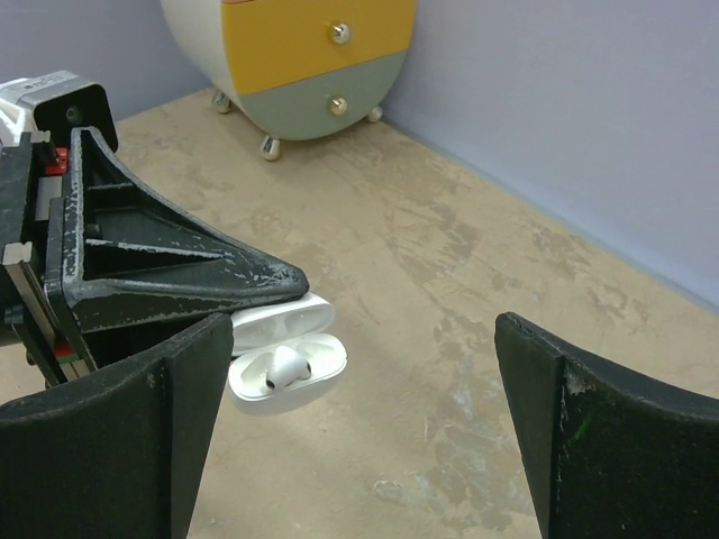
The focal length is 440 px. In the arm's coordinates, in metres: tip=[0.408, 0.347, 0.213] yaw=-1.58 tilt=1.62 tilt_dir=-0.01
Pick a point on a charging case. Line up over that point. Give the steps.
Charging case: pixel (288, 364)
Going straight down, the gripper lands at: (350, 493)
Error right in the picture ≈ -0.028 m
Error up in the picture ≈ 0.000 m
Picture right, in the arm's axes = (cos(yaw), sin(yaw)) = (cos(-1.58), sin(-1.58)) = (-0.009, -1.000)
Picture up, in the arm's axes = (-sin(yaw), cos(yaw)) = (1.000, -0.009)
Move = error right × picture right + error up × picture up = -0.028 × (-0.009, -1.000) + 0.000 × (1.000, -0.009) = (0.000, 0.028) m
Target = tip + move = (0.408, 0.347) + (0.000, 0.028) = (0.408, 0.375) m
Distance to move = √(0.000² + 0.028²) = 0.028 m
Lined up to begin with (within 0.02 m)? 0.028 ≥ 0.02, so no
